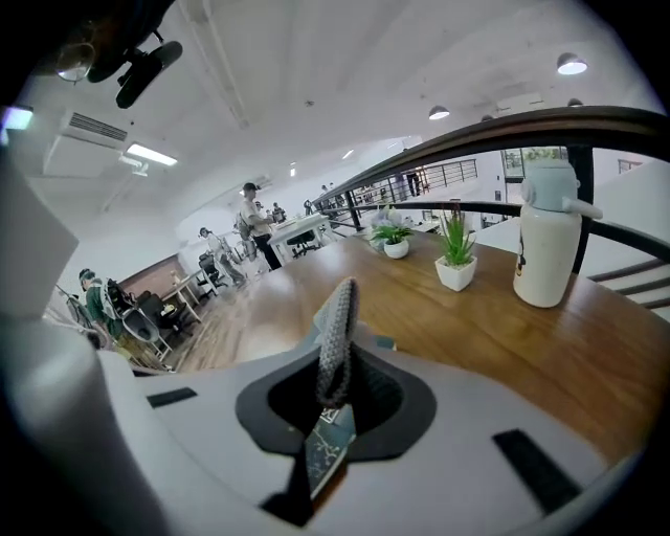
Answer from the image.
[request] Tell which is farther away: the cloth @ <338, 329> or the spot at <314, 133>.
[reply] Probably the spot at <314, 133>.
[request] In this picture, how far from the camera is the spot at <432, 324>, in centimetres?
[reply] That's 18.7 cm.
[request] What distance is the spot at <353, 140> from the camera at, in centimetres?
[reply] Estimated at 332.4 cm.
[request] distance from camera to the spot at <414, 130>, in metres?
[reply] The spot at <414, 130> sits about 3.403 m away.
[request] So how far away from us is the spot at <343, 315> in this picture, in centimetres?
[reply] It's 9.0 cm away.
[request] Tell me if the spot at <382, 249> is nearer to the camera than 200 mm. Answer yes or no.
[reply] no
